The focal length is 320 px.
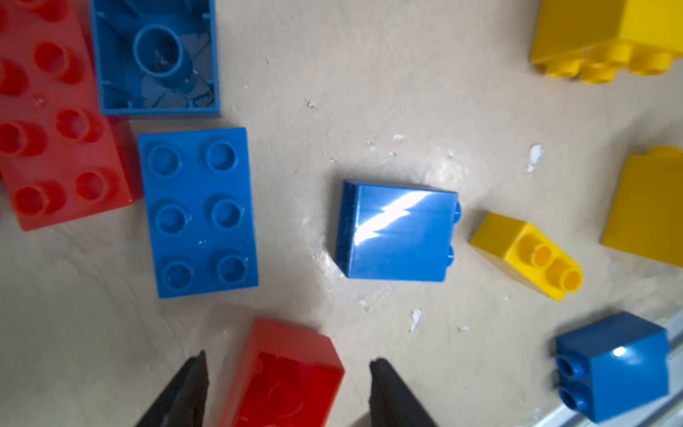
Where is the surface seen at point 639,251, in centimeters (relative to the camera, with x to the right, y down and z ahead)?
(12.0, 1.4, 15.4)

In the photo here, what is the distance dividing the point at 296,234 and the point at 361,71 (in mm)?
62

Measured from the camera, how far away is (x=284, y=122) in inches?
4.48

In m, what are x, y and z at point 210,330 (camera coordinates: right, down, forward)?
(-0.052, 0.042, 0.120)

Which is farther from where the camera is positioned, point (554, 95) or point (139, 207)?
point (554, 95)

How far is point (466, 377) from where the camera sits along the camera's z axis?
0.159 m

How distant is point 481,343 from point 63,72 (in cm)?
18.2

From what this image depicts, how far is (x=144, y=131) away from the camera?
3.90 inches

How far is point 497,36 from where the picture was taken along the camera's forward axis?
0.133 metres

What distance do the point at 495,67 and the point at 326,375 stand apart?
0.127 m

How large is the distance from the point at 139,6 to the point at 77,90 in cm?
2.9

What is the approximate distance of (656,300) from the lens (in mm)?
183

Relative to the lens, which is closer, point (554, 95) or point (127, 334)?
point (127, 334)

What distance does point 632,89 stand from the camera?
0.156m

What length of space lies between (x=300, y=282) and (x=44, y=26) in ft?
0.362

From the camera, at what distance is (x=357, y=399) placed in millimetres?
145

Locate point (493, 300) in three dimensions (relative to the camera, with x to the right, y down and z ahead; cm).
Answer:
(6.5, 3.5, 15.5)

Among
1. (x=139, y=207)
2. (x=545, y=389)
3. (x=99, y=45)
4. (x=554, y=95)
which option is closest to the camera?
(x=99, y=45)

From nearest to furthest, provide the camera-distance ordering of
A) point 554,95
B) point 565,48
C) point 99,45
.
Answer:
1. point 99,45
2. point 565,48
3. point 554,95

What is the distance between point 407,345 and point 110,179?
0.423ft

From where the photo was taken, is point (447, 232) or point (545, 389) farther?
point (545, 389)

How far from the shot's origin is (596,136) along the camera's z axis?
0.155m

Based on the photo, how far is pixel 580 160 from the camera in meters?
0.155
